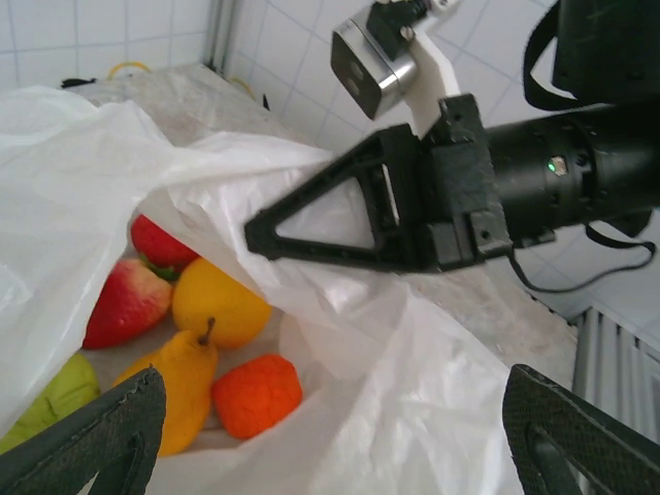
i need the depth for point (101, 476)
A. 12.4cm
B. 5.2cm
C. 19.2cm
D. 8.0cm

D

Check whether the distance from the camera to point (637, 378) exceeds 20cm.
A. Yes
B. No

A

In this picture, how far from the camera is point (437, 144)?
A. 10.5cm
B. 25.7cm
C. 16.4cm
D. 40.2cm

C

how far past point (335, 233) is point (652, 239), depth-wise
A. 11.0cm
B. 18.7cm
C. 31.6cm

C

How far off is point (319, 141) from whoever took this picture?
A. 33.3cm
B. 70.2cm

B

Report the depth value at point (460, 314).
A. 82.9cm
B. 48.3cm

B

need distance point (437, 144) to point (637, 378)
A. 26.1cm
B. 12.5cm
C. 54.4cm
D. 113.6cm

C

